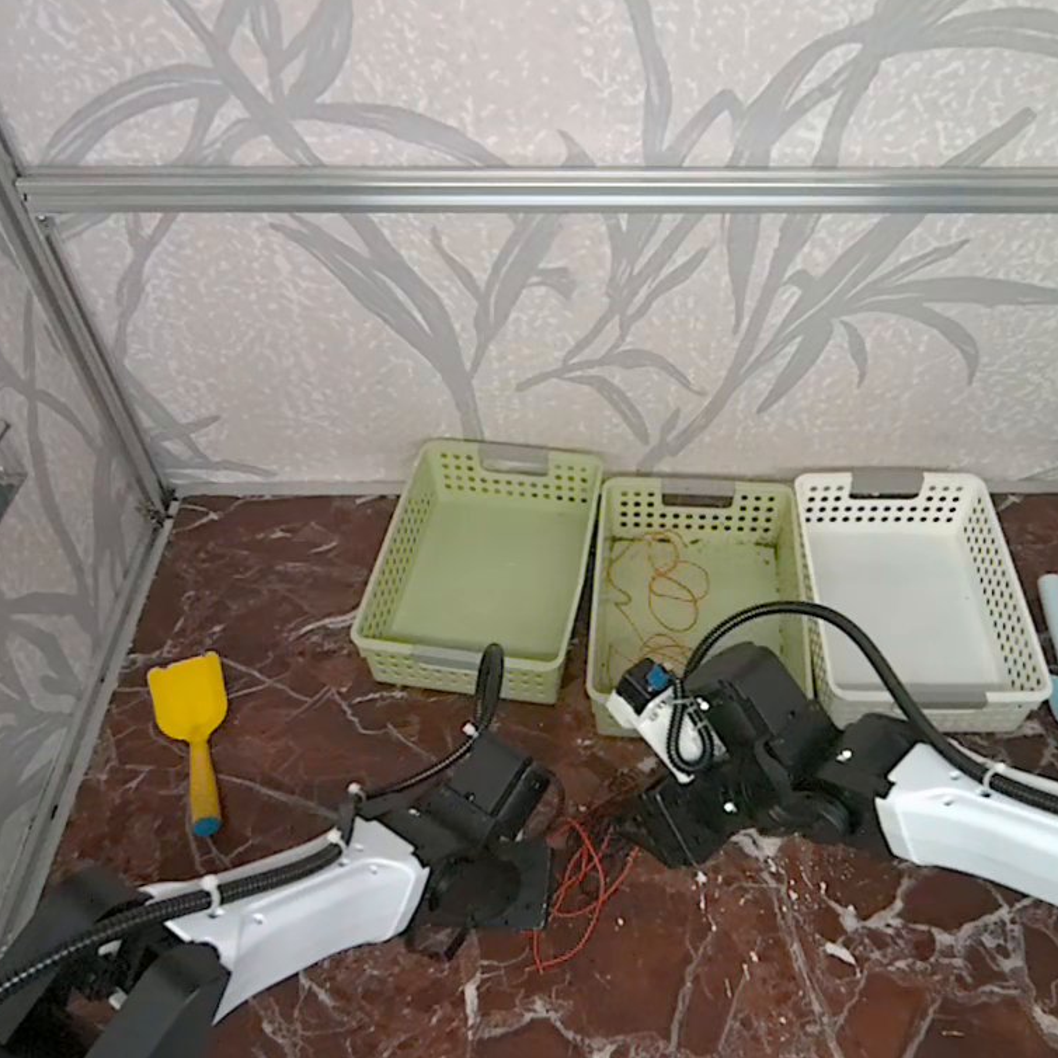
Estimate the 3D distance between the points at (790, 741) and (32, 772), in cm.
78.5
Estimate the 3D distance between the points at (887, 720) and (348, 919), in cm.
34.5
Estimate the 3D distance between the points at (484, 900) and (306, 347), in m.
0.658
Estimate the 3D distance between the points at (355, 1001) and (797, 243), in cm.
81.9
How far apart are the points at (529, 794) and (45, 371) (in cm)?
70.8
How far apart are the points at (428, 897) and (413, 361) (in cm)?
67.6
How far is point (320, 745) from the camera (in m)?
1.014
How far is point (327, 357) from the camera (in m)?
1.135
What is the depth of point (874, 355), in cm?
114.7
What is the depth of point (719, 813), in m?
0.744
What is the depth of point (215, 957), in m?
0.463
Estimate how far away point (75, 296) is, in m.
1.043
